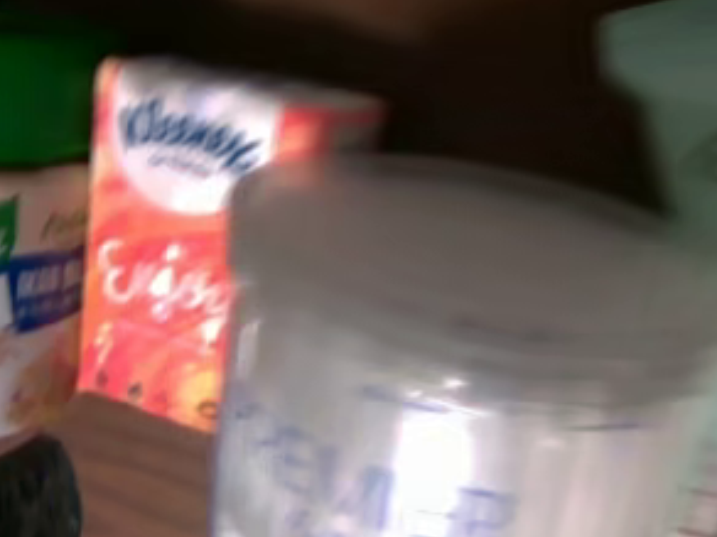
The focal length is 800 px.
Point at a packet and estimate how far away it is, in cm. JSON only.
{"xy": [192, 126], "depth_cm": 15.1}
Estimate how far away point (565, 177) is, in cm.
15.8
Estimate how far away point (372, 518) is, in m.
0.098
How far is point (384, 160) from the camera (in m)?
0.159
